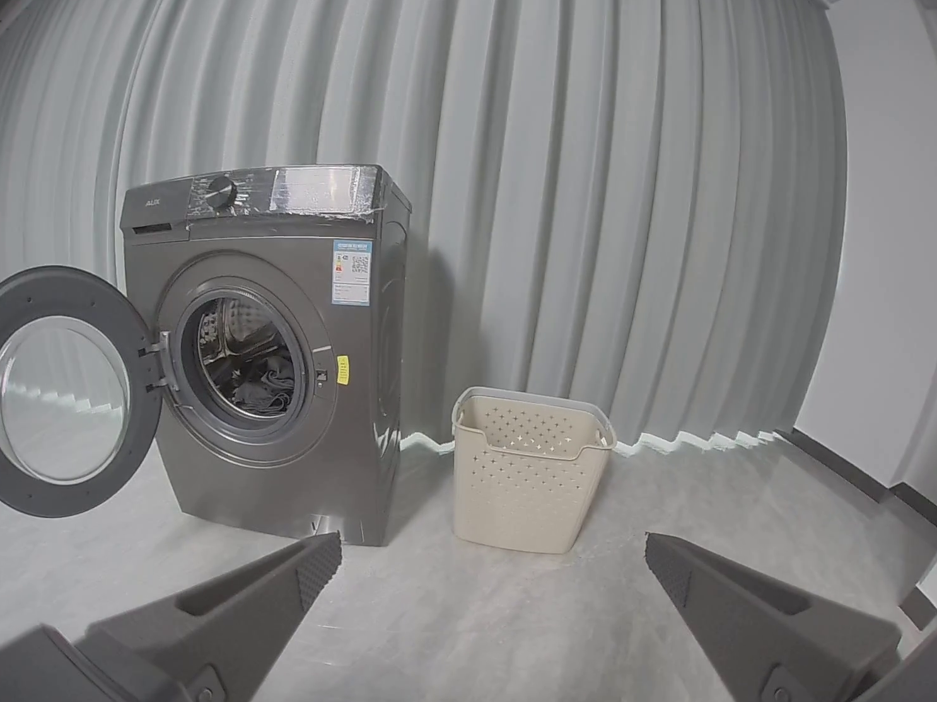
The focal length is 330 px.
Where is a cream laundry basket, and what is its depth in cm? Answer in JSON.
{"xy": [533, 455], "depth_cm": 69.9}
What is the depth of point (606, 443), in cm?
74.4
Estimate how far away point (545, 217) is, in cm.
103.7
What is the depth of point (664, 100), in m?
0.917
